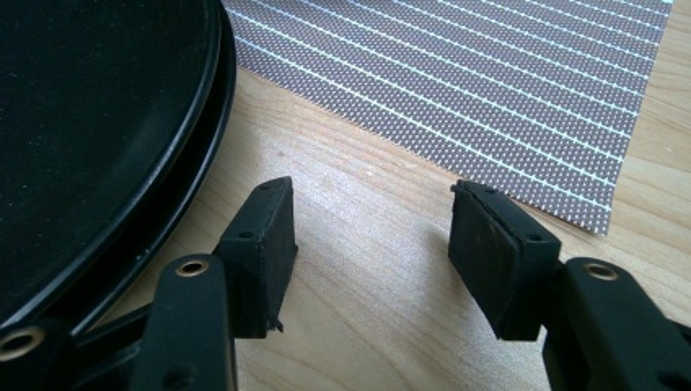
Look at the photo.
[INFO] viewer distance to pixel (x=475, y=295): 8.2 cm.
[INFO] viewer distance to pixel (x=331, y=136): 13.1 cm.
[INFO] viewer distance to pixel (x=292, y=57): 15.1 cm.
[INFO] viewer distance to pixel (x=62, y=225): 8.7 cm.
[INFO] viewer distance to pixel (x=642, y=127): 13.5 cm.
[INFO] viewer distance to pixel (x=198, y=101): 8.9 cm.
